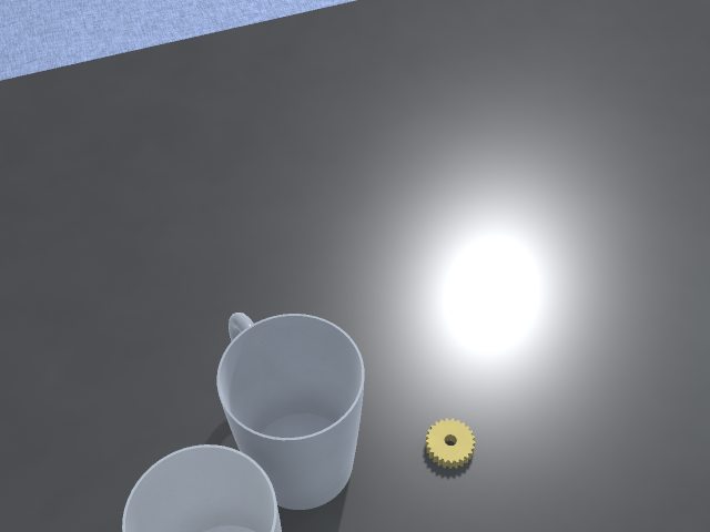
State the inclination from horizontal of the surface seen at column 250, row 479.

90 deg

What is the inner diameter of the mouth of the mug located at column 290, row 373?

3 inches

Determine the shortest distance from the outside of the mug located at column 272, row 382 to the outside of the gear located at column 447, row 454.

2 inches

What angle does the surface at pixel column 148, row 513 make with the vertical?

1 deg

